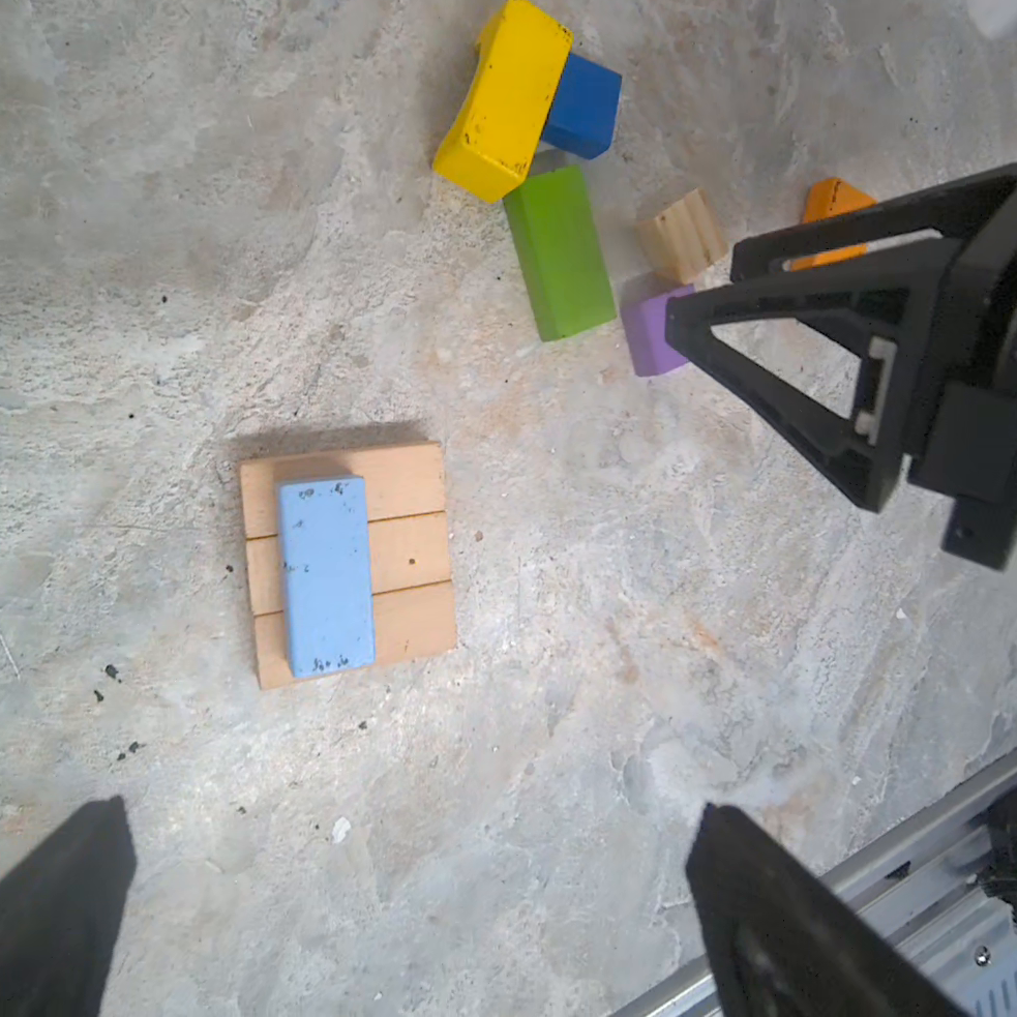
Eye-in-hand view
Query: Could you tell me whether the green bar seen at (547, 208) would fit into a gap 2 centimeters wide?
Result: No.
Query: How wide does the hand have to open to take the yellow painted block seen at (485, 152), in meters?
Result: Roughly 0.030 meters.
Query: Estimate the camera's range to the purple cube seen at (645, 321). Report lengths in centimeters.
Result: Roughly 29.1 centimeters.
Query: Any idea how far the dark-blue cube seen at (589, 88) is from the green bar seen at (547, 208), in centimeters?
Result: About 5.0 centimeters, straight-line.
